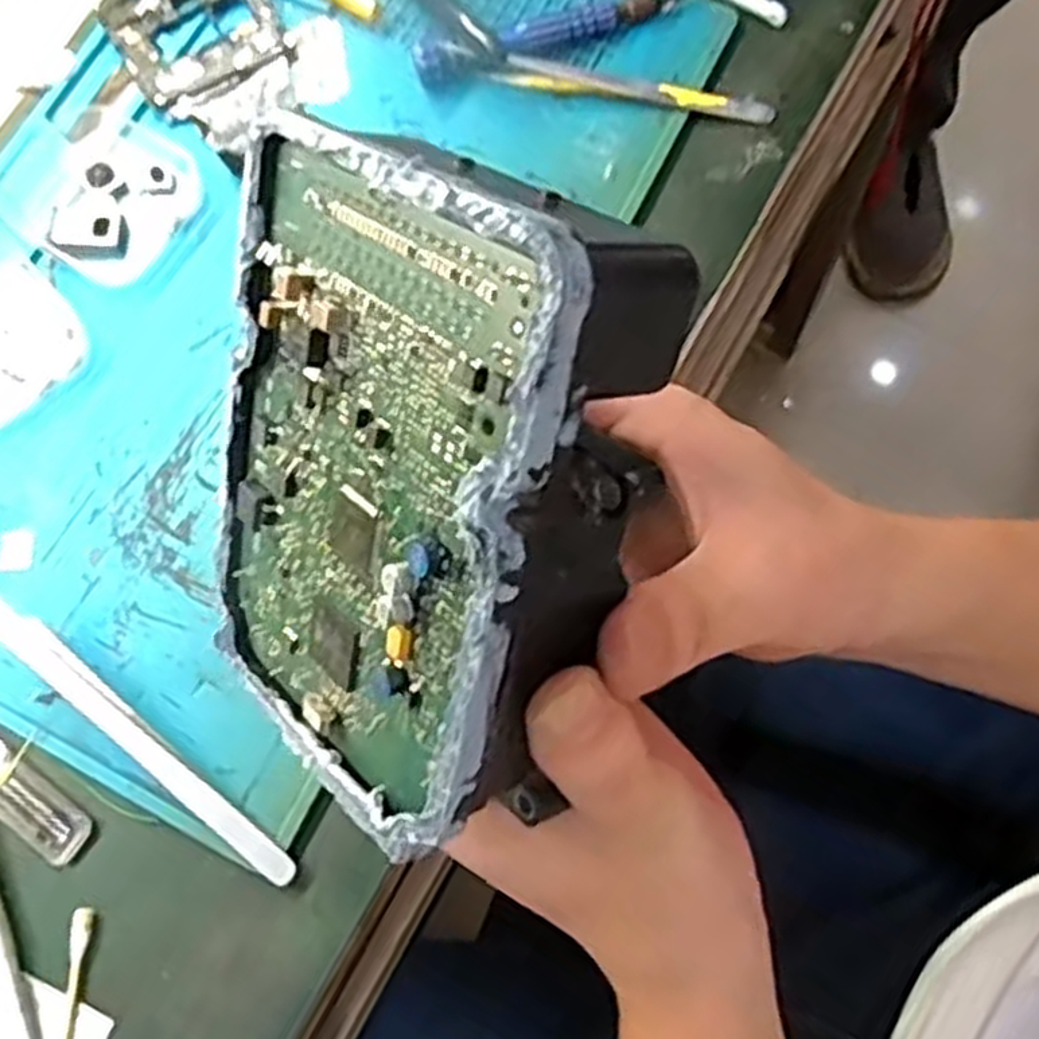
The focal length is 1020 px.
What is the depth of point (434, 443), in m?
0.202
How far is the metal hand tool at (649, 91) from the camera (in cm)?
40.7
